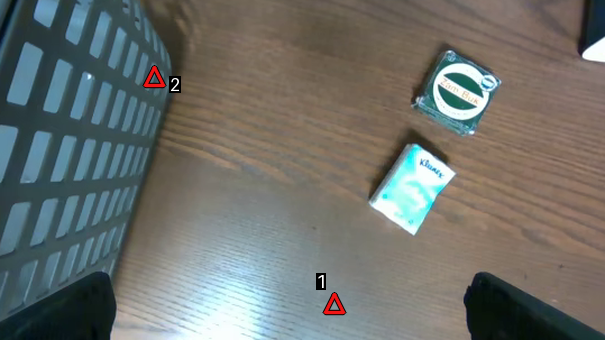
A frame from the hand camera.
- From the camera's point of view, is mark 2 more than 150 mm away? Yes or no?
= yes
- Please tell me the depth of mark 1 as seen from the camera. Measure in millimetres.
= 379
